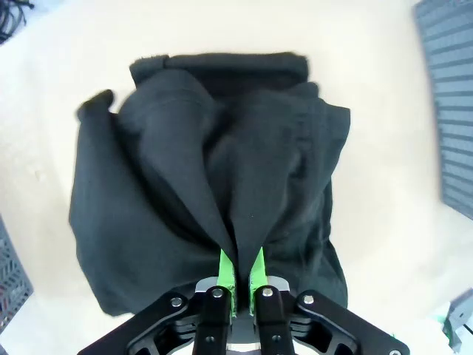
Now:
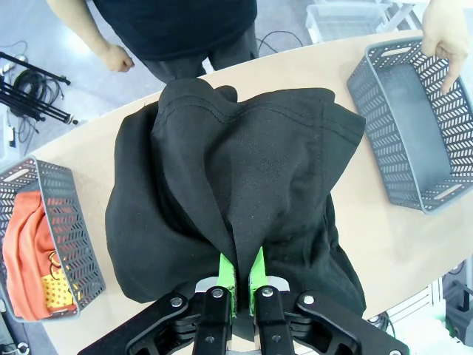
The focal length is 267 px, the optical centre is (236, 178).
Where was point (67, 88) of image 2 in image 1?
[30, 12]
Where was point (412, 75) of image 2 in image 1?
out of view
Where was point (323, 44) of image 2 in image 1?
out of view
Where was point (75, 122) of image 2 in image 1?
hidden
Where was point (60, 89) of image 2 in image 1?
[23, 14]
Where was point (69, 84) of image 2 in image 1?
[32, 8]
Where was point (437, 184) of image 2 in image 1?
out of view
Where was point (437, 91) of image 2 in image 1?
out of view
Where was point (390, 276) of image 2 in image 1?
[417, 294]
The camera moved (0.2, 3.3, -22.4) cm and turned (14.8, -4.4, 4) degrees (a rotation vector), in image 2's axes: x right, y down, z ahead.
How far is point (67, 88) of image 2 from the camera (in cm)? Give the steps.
Same point in image 1: (30, 12)
Lens distortion: too large to triangulate
Depth ≈ 143.4 cm
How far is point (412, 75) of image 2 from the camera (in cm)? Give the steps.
Same point in image 1: out of view, so can't triangulate
Depth ≈ 49.1 cm
